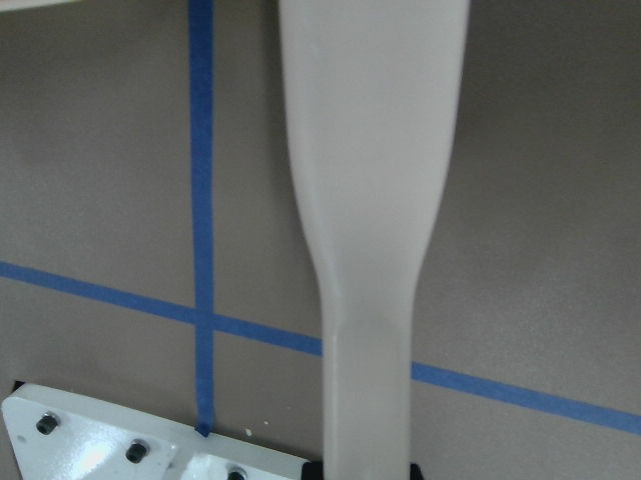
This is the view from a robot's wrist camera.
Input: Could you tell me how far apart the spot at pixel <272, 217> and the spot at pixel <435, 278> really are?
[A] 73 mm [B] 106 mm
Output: [A]
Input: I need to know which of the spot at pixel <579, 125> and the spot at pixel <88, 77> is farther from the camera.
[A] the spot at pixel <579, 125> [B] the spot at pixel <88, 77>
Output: [B]
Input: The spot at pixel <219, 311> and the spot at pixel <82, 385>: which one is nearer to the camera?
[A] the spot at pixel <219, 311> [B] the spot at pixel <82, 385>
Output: [A]
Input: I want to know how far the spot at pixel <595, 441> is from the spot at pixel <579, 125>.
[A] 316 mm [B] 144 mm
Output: [B]
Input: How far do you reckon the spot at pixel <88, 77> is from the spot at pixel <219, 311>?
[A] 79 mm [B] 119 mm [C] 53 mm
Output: [B]
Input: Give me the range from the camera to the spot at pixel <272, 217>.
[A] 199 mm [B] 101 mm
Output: [A]
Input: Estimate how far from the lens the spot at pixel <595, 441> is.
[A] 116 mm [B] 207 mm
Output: [B]
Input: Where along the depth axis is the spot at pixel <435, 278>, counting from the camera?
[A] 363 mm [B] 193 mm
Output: [B]
